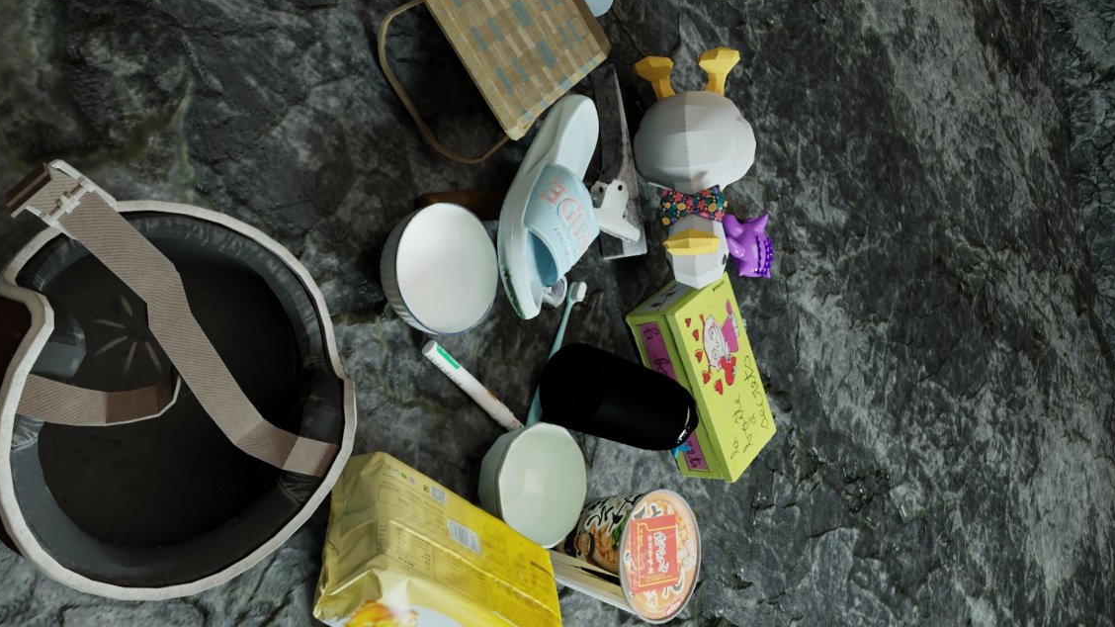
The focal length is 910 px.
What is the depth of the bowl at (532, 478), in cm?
87.4
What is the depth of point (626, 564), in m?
0.846
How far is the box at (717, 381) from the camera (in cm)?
107.8
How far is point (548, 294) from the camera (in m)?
0.924
